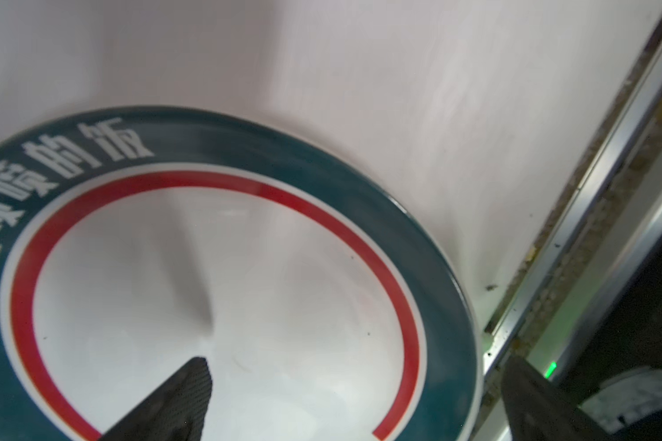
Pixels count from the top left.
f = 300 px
Q1. Please estimate the fingertips' distance from the lettered plate at pixel <144, 237>. No need to be exact.
A1. 3 inches.

